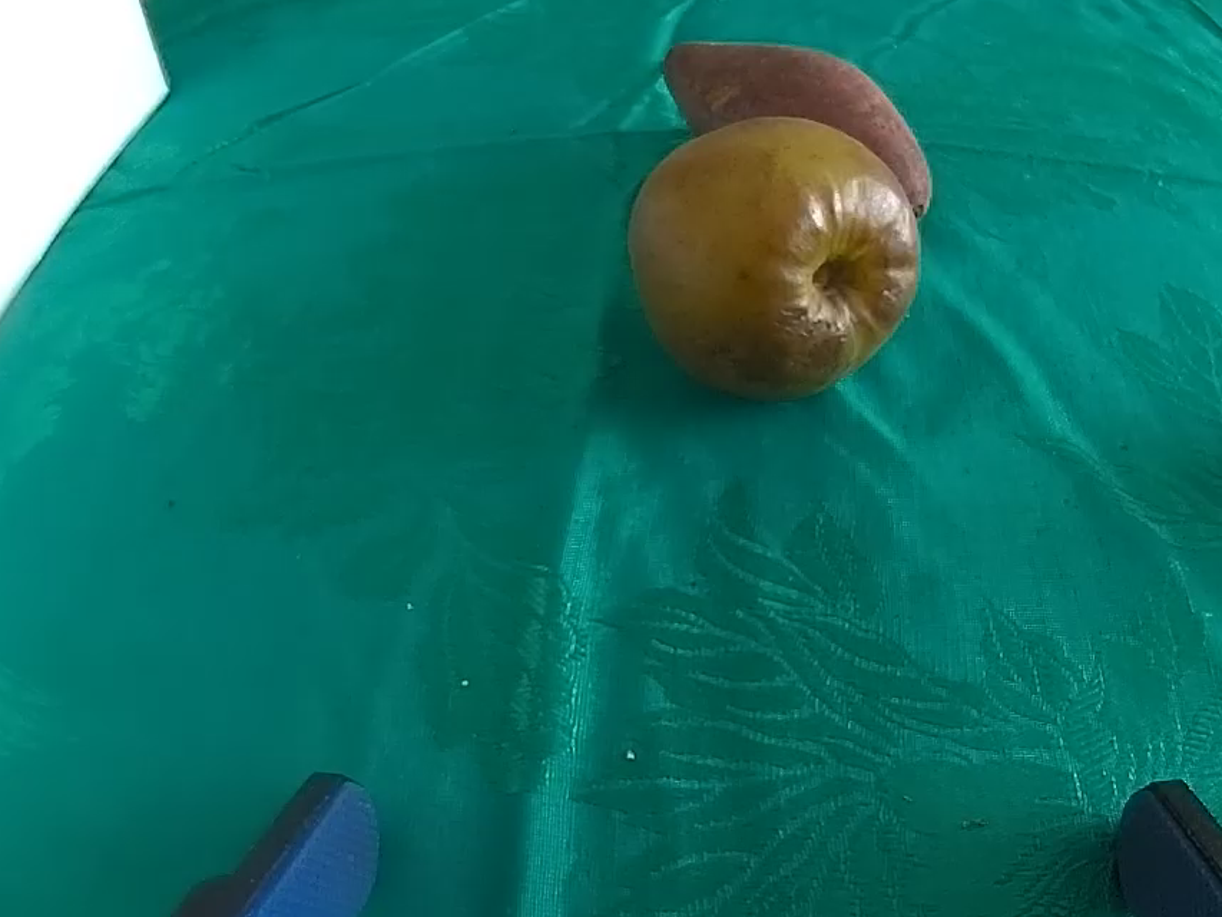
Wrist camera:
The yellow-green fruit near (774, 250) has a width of 4.5 cm.
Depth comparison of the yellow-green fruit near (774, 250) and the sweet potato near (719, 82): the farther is the sweet potato.
